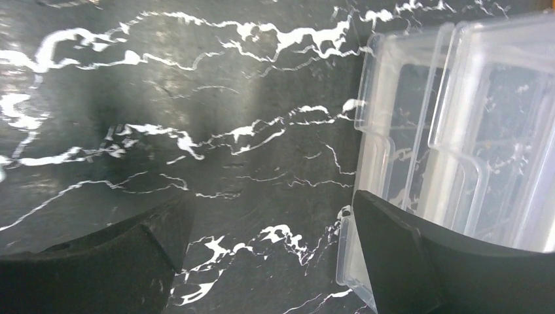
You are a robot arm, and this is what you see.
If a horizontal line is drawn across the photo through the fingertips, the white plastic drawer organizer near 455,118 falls above it.
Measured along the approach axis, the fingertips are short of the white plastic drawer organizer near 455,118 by 59 mm.
